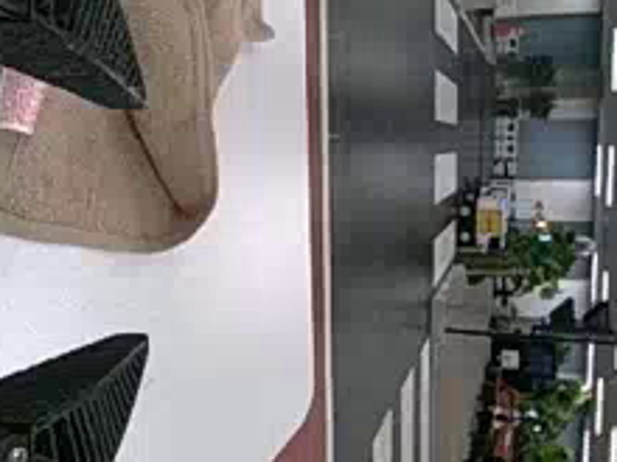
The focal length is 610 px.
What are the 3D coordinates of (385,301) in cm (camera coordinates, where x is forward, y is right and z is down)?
(455.1, 58.8, 52.4)

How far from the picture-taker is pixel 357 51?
369.2cm

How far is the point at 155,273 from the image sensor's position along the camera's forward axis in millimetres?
388

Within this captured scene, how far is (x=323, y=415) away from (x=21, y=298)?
3.157 metres

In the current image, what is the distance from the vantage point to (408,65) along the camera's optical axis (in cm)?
512.9

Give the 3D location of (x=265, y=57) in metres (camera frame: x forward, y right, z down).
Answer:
(0.518, -0.035, -0.147)

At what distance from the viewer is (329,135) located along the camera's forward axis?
3236 mm

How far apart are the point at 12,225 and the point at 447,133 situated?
7.421 m

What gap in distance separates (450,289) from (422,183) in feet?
7.308

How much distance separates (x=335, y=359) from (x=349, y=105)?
147.9cm

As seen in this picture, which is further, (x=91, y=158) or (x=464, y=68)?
(x=464, y=68)

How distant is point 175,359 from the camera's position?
41.1 cm

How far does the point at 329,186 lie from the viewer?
324.4cm

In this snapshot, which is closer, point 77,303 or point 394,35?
point 77,303

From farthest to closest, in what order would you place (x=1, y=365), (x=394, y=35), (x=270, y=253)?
(x=394, y=35), (x=270, y=253), (x=1, y=365)

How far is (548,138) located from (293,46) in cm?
1383.4

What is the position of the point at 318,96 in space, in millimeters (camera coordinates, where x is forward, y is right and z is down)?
(3007, 55, -666)

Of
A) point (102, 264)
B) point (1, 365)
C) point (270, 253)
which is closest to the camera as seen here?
point (1, 365)

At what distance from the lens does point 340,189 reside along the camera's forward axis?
3.486 m

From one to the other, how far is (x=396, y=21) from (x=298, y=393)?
4.456 metres

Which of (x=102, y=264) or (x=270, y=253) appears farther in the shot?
(x=270, y=253)

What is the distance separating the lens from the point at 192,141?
358 millimetres

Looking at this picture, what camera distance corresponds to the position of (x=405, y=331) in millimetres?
5238
